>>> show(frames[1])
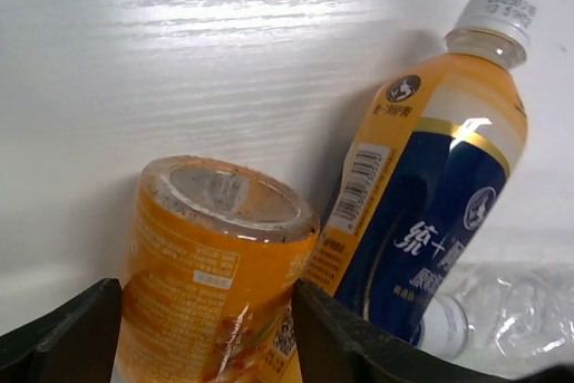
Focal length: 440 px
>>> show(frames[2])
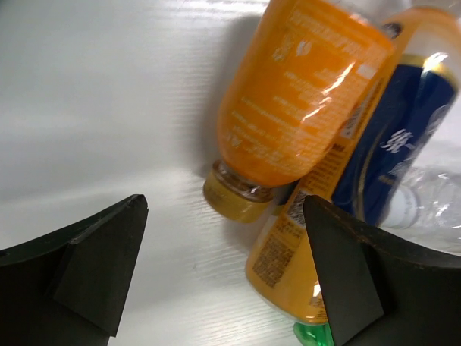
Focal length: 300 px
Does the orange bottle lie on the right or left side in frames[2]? right
